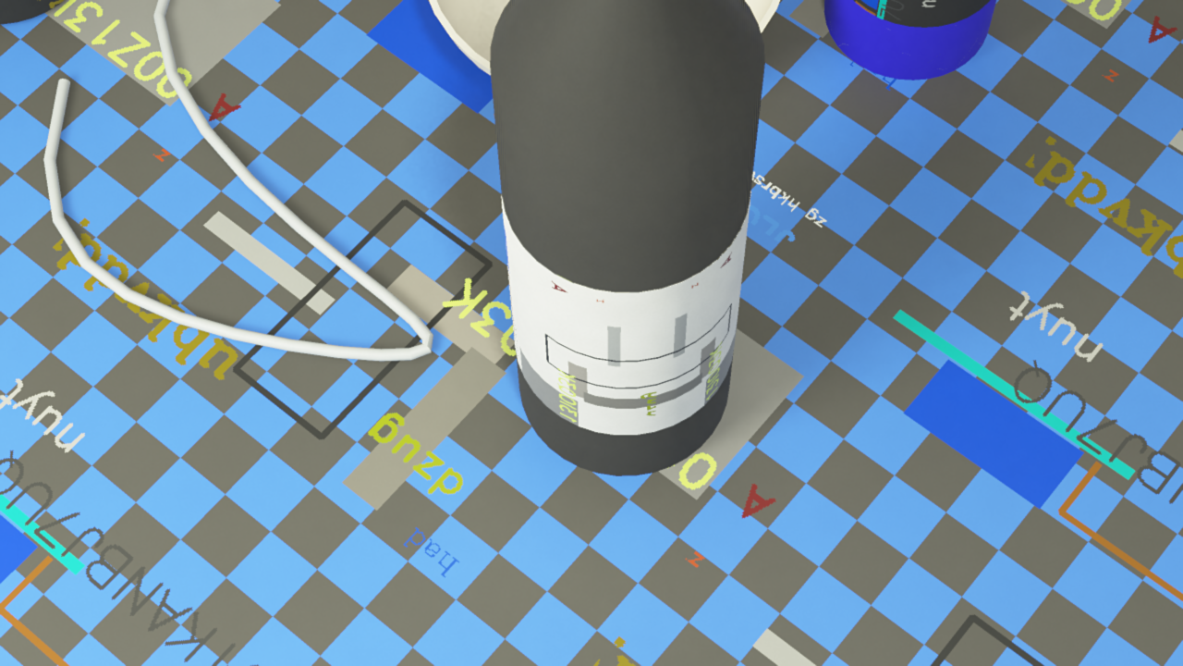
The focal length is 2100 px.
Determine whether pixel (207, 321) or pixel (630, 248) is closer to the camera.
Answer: pixel (630, 248)
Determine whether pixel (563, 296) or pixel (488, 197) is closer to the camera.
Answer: pixel (563, 296)
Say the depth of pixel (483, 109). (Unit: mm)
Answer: 940
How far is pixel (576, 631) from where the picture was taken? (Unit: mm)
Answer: 826
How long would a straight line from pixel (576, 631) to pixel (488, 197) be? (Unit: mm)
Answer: 203
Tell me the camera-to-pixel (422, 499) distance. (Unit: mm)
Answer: 852
